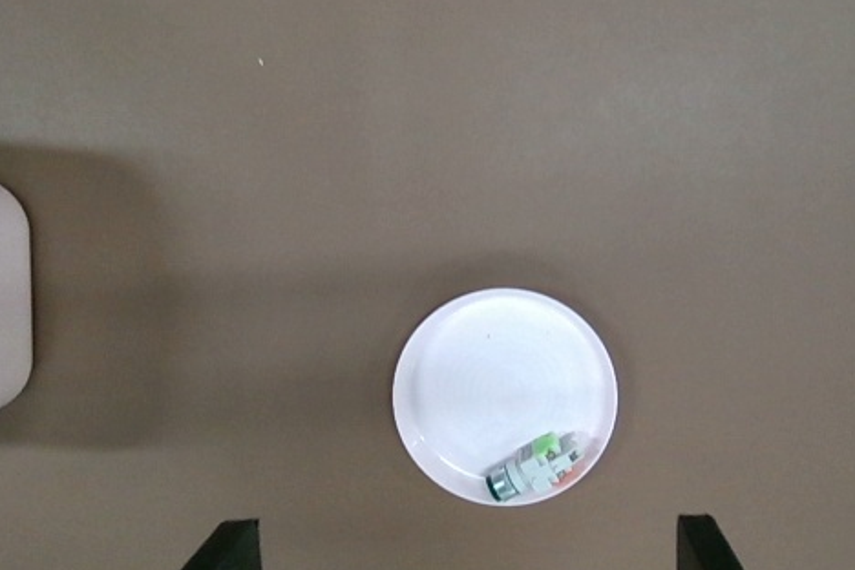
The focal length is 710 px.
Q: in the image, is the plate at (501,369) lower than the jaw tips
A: No.
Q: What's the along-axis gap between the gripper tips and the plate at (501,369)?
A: ~0.424 meters.
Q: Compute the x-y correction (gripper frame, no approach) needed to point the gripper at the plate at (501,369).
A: 0.003 meters right, 0.071 meters down.
